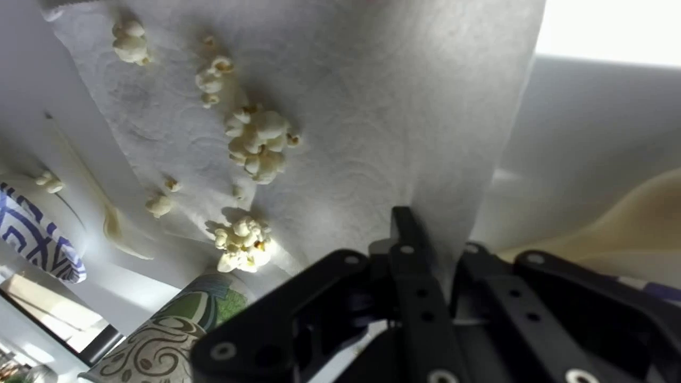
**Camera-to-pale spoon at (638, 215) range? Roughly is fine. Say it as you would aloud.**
Fourteen centimetres

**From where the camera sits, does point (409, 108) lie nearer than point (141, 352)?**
Yes

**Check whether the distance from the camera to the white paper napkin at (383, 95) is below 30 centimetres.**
Yes

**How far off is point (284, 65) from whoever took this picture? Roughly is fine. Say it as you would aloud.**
Seventeen centimetres

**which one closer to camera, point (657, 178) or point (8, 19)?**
Point (657, 178)

